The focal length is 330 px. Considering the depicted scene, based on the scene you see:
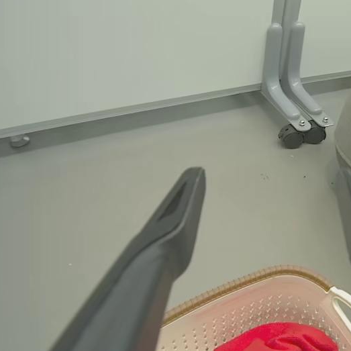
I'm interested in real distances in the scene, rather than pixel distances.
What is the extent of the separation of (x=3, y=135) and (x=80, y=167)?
0.508ft

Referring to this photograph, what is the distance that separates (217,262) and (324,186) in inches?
11.62

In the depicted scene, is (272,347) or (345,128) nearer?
(272,347)

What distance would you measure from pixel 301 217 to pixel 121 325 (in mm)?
614

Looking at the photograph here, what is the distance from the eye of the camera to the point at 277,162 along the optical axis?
73.1cm

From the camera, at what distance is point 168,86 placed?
2.534ft

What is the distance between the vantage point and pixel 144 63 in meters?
0.722

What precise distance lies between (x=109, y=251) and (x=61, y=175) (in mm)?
223

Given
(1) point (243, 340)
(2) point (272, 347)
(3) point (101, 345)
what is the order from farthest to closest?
(1) point (243, 340)
(2) point (272, 347)
(3) point (101, 345)

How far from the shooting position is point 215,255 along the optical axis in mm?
584

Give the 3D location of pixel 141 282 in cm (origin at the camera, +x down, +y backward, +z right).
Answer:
(2.2, -7.3, -0.7)

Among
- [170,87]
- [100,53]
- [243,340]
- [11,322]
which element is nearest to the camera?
[243,340]

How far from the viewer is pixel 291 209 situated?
635 mm

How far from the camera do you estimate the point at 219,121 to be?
2.798 feet

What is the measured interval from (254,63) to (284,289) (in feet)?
1.916

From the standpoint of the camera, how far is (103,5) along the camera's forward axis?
2.049ft

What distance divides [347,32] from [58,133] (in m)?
0.783

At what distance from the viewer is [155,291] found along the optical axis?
0.244ft

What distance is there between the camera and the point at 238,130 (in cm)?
82.1

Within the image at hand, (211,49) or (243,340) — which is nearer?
(243,340)

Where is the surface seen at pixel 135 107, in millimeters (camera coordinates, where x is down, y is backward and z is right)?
(-157, -786, -85)

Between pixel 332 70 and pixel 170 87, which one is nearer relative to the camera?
pixel 170 87

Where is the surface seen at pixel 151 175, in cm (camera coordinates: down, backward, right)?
(-0.1, -73.1, -4.7)
